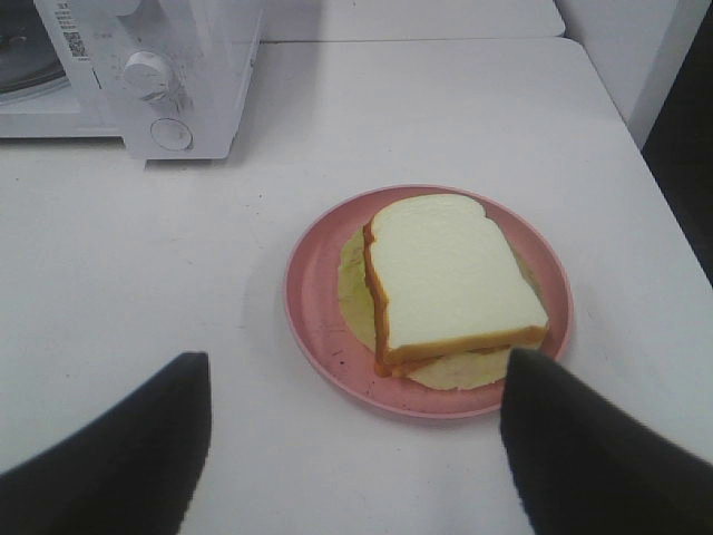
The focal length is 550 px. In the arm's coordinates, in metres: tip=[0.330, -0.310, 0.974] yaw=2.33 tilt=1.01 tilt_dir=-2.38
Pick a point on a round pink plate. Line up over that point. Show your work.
Round pink plate: at (318, 307)
Where the gripper would land: below the image
Gap right in the image ~ -0.024 m
Gap up in the image ~ 0.166 m
Image right, in the arm's axes = (cos(yaw), sin(yaw)) = (cos(2.33), sin(2.33)) = (-0.688, 0.725)
Image up, in the arm's axes = (-sin(yaw), cos(yaw)) = (-0.725, -0.688)
Move = gap right * image right + gap up * image up = -0.024 * (-0.688, 0.725) + 0.166 * (-0.725, -0.688) = (-0.104, -0.132) m
Goal = tip + move = (0.330, -0.310) + (-0.104, -0.132) = (0.226, -0.442) m
Length of the move = sqrt((-0.104)**2 + (-0.132)**2) = 0.168 m
Lined up to begin with (within 0.02 m)? 0.168 >= 0.02, so no
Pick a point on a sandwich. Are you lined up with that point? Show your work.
Sandwich: at (451, 280)
Where the gripper would land: below the image
Gap right in the image ~ 0.068 m
Gap up in the image ~ 0.159 m
Image right, in the arm's axes = (cos(yaw), sin(yaw)) = (cos(2.33), sin(2.33)) = (-0.688, 0.725)
Image up, in the arm's axes = (-sin(yaw), cos(yaw)) = (-0.725, -0.688)
Move = gap right * image right + gap up * image up = 0.068 * (-0.688, 0.725) + 0.159 * (-0.725, -0.688) = (-0.162, -0.060) m
Goal = tip + move = (0.330, -0.310) + (-0.162, -0.060) = (0.168, -0.370) m
Length of the move = sqrt((-0.162)**2 + (-0.060)**2) = 0.173 m
Lined up (within 0.02 m)? 0.173 >= 0.02, so no
